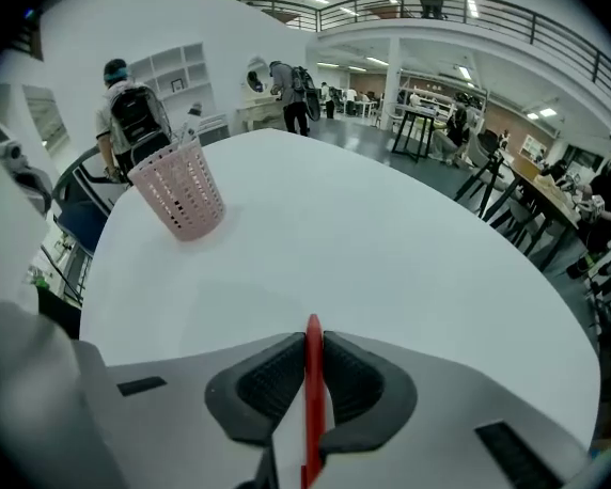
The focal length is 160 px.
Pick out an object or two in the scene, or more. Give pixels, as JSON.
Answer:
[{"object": "marker", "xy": [313, 398]}]

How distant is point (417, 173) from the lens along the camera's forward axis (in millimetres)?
1807

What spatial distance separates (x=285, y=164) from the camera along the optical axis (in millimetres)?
302

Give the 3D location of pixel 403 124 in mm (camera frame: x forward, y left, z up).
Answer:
(1900, -1449, 1851)

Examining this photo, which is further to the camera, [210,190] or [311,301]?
[210,190]

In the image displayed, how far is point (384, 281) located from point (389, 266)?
18mm

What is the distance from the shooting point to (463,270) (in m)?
0.128

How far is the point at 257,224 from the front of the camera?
192 millimetres

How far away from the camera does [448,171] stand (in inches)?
76.15

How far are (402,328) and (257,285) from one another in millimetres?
126

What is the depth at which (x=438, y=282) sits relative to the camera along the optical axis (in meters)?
0.124

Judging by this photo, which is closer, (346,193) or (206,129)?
(346,193)

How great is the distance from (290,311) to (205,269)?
0.101 m

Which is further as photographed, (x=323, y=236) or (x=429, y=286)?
(x=323, y=236)

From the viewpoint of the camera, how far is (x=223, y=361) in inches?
4.11

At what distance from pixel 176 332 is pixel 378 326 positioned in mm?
173

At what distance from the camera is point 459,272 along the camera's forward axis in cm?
12.7

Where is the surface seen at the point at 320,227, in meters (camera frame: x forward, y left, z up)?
(0.181, -0.017, 0.019)
